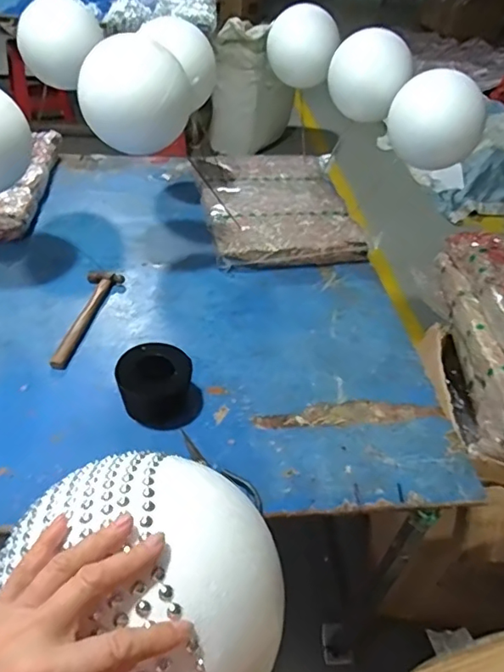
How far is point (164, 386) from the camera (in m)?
0.80
